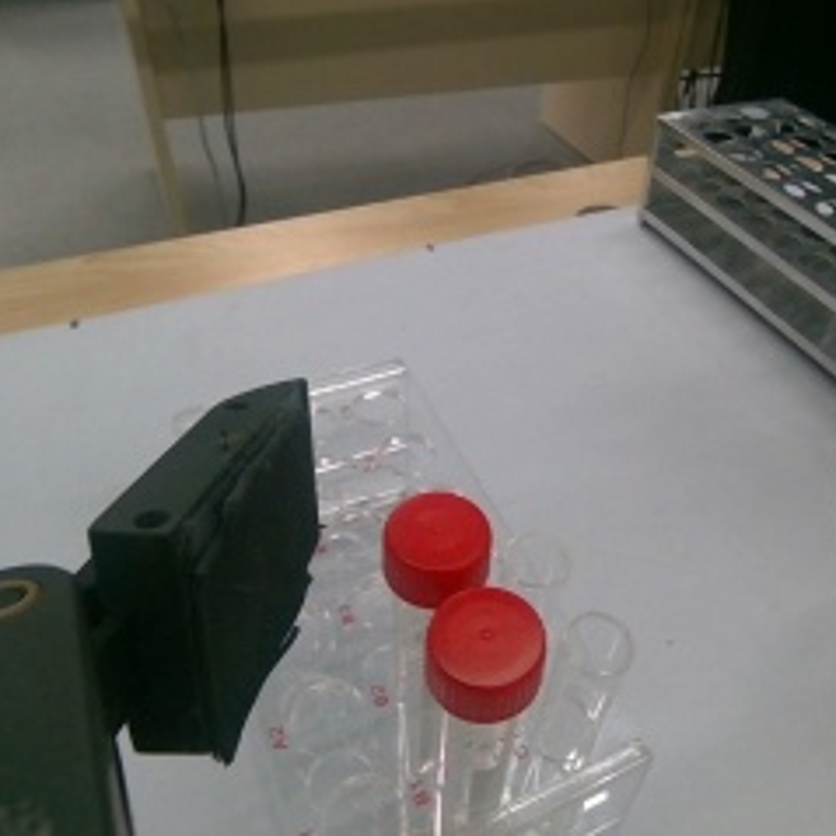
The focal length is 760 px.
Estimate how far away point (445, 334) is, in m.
0.40
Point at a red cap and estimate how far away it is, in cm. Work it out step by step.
Location: (484, 634)
Endpoints: (486, 589), (486, 722)
Size in the image = 722 - 589 = 133 px
True size ≈ 2.2 cm
Depth = focal length × true size / size in the image = 760 × 2.2 / 133 = 12.6 cm
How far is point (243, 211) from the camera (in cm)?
160.3
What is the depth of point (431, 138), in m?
2.23
